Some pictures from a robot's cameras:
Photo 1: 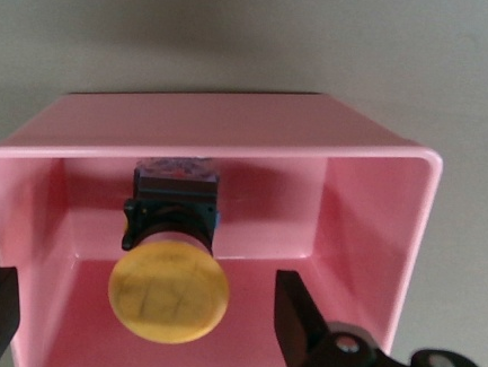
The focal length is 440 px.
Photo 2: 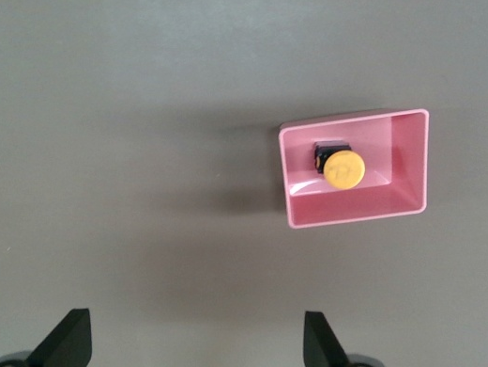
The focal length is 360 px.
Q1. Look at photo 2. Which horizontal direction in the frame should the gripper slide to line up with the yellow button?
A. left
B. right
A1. B. right

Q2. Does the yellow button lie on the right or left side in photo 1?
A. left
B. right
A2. A. left

